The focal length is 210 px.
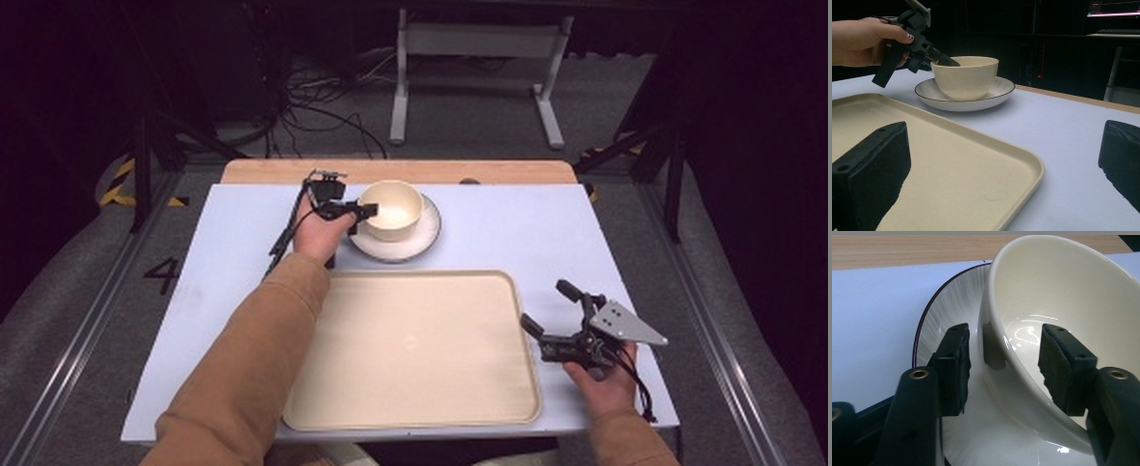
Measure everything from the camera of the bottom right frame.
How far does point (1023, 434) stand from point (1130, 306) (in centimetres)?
10.1

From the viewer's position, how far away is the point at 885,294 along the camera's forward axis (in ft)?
0.502

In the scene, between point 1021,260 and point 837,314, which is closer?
point 1021,260

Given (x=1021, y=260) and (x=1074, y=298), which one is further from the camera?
(x=1074, y=298)

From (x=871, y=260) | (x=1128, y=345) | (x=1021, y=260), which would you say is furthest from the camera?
(x=871, y=260)

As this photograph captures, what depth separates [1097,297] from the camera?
12.7 centimetres

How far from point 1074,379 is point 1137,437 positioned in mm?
26

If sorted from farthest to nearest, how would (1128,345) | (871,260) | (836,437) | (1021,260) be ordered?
1. (871,260)
2. (1128,345)
3. (1021,260)
4. (836,437)

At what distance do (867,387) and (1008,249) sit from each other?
105mm

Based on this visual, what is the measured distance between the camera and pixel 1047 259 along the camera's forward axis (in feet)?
0.360

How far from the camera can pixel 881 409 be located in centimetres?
5.8

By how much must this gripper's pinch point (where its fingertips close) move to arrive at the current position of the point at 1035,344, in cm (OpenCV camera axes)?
(3.0, 0.0, 4.7)

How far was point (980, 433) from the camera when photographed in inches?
4.69

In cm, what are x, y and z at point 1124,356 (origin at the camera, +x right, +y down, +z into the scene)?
(8.8, 0.4, 13.0)

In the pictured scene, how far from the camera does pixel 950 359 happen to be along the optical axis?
0.070m

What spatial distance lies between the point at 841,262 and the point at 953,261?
0.333 ft

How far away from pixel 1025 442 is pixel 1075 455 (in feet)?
0.120

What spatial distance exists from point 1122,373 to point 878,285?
161 millimetres

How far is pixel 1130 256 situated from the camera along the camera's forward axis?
35.4 cm

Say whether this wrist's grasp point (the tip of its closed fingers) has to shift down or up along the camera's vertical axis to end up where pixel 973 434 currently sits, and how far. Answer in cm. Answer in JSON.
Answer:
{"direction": "down", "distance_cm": 5.2}

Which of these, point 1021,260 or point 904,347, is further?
point 904,347

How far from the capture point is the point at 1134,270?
0.332m

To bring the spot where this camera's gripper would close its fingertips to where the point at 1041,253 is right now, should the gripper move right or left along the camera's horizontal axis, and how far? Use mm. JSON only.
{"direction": "right", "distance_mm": 21}

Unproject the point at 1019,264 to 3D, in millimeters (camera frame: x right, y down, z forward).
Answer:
(17, -44, 105)

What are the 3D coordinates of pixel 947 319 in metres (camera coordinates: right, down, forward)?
(-0.025, -0.020, 0.137)

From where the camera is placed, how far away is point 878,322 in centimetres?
14.1

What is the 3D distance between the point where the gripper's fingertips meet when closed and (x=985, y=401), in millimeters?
45
